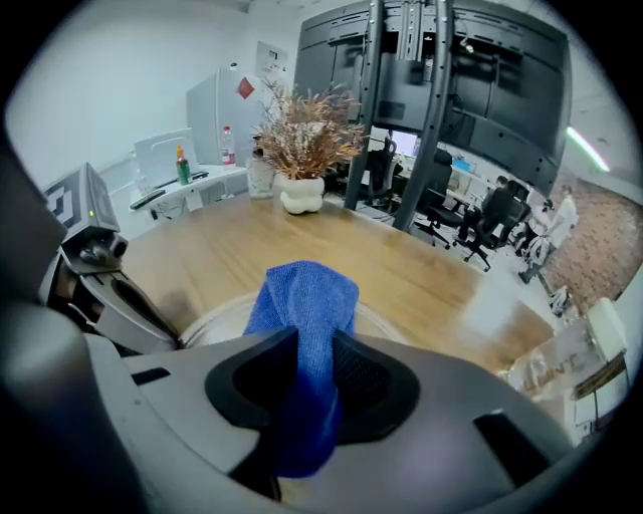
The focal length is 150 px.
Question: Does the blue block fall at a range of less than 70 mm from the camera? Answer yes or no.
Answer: There isn't a blue block in this view.

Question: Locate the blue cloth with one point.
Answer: <304, 300>

